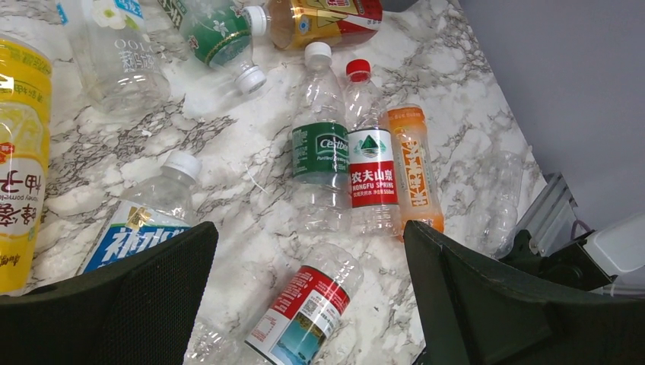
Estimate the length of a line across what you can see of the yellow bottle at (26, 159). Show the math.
True span ≈ 16.8 cm
Edge pixels: (26, 45), (26, 284)
Span in pixels = 284 − 45 = 239 px
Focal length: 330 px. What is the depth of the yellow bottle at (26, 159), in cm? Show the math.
Depth = focal length × true span / span in pixels = 330 × 16.8 / 239 = 23.2 cm
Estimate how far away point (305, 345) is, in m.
0.293
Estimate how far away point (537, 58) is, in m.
0.645
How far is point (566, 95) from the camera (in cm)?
64.1
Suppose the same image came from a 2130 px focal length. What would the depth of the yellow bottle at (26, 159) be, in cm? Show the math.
Depth = focal length × true span / span in pixels = 2130 × 16.8 / 239 = 149.7 cm
